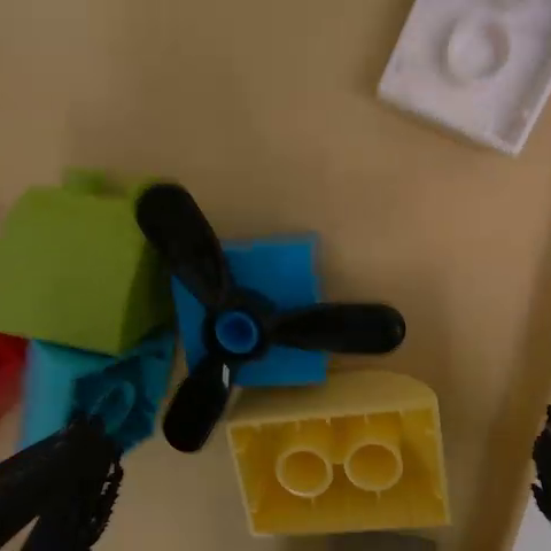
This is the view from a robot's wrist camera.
To line the hand up with the lime block @ column 72, row 262, how far left or right, and how far up or down in centimetres? Roughly is fine. Positive means right and up. Answer: (-5, 4)
Check whether the black propeller lies right of the TCP. Answer: no
Along the approach direction, how far must the gripper still advance to reach the white plate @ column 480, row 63 in centimetres? Roughly is fine. Answer: 3
How far is the fingertip position from the yellow block @ column 340, row 455 in centimetres? Roughly is fine. Answer: 1
Shift needed to aim at the white plate, excluding any forward motion in centimetres? Roughly is fine. Count right and up as positive. Answer: (3, 7)
How far in front of the tool tip does the black propeller sit along the approach axis, ignoring sideways offset in centimetres? Roughly is fine. Answer: 1
